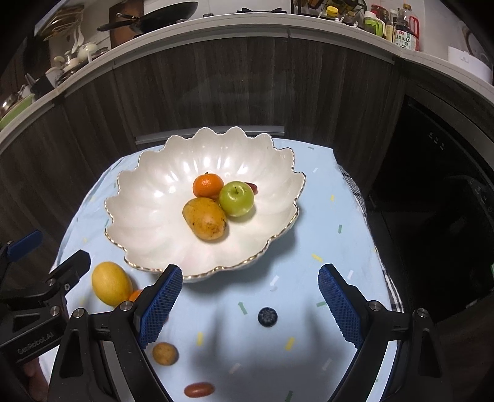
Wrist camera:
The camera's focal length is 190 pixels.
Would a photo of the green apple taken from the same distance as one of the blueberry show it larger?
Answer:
yes
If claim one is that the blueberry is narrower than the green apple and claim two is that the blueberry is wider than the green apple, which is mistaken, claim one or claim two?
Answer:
claim two
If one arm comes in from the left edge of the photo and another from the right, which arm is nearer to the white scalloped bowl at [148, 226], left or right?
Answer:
left
